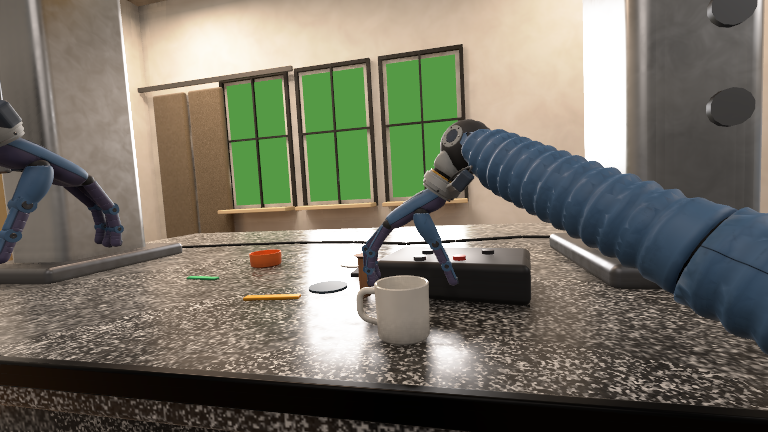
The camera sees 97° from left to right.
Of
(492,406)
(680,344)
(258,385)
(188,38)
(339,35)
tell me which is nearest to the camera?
(492,406)

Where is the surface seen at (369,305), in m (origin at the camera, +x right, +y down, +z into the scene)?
(-0.030, 0.183, 0.698)

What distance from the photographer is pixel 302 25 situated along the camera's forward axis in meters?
4.511

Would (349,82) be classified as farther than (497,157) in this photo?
Yes

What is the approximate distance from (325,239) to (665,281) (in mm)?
1575

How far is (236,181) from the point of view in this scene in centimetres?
489.2

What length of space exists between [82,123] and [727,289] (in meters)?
1.728

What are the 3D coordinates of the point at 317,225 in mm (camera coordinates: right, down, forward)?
(-914, 131, 4694)

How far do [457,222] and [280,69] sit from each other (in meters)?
3.033

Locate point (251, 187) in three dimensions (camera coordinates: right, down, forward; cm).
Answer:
(-188.0, -40.4, 484.7)

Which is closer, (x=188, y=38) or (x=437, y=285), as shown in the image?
(x=437, y=285)

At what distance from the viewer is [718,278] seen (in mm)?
257

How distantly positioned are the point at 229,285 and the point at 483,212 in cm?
367.2

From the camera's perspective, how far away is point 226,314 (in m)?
0.691

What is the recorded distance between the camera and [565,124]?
3925 mm

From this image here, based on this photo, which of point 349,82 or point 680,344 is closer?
point 680,344

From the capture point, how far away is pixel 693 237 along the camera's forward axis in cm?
27.7

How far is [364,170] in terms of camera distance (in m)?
4.468

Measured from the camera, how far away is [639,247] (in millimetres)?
311

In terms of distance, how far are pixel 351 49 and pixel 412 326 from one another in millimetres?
4546

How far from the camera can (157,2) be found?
4.957 metres

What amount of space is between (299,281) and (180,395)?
0.491m

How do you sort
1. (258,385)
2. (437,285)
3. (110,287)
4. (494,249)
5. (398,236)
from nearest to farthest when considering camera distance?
1. (258,385)
2. (437,285)
3. (494,249)
4. (110,287)
5. (398,236)
